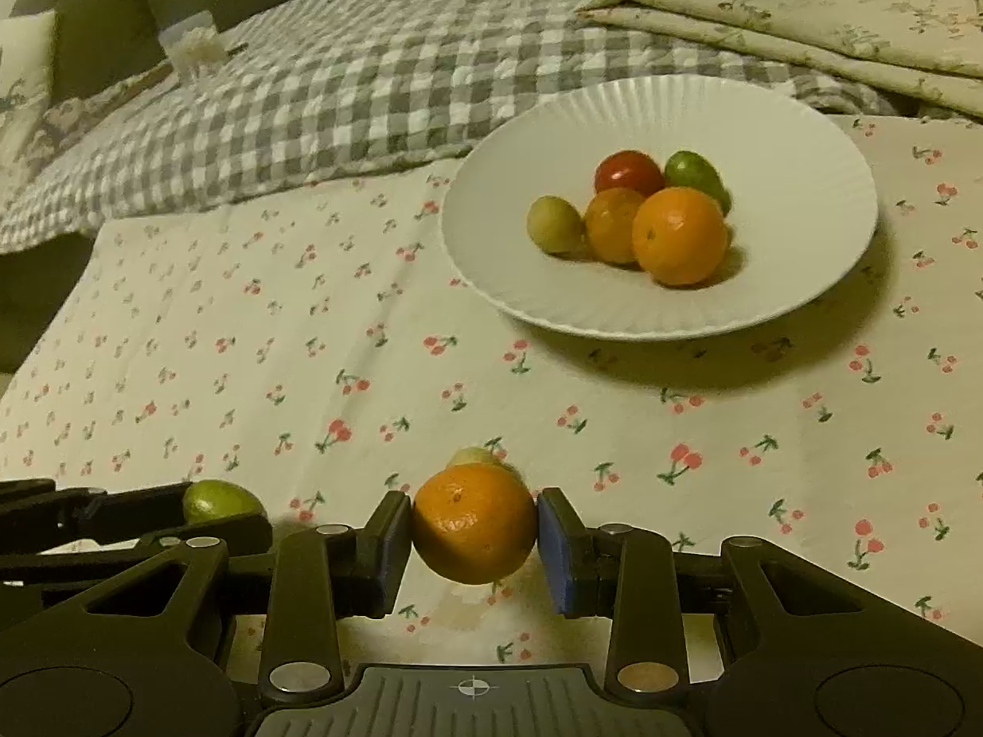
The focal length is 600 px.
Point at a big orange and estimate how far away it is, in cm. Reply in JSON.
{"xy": [472, 512], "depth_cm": 12.8}
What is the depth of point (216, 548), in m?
0.085
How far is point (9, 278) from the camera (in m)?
0.693
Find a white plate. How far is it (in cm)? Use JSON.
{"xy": [803, 214], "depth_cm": 24.0}
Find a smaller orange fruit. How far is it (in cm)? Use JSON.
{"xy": [680, 239], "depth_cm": 22.3}
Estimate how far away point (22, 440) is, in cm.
35.0
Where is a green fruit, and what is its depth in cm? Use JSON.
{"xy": [688, 168], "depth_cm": 26.4}
